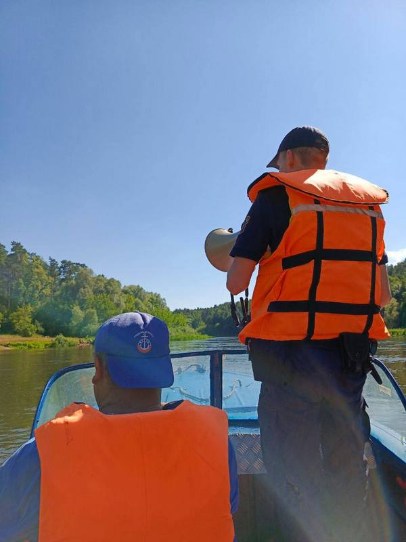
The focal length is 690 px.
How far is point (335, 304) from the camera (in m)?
2.273
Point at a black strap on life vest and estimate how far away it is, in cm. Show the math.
Pixel: (315, 274)
Opposite edges: (308, 339), (319, 200)
Apparent size = √((319 - 308)² + (339 - 200)²) = 139 px
Actual size ≈ 45.6 cm
Distance from the camera = focal length · actual size / apparent size = 690 · 45.6 / 139 = 226.4 cm
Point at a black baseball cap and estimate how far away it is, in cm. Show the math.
Pixel: (302, 141)
Opposite edges: (266, 166), (324, 133)
Apparent size = √((324 - 266)² + (166 - 133)²) = 67 px
Actual size ≈ 24.2 cm
Distance from the camera = focal length · actual size / apparent size = 690 · 24.2 / 67 = 249.2 cm
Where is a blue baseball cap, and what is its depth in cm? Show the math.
Pixel: (136, 350)
Opposite edges: (109, 318), (166, 387)
Apparent size = √((166 - 109)² + (387 - 318)²) = 89 px
Actual size ≈ 25.0 cm
Distance from the camera = focal length · actual size / apparent size = 690 · 25.0 / 89 = 193.8 cm
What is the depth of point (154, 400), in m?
1.889
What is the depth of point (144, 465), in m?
1.679
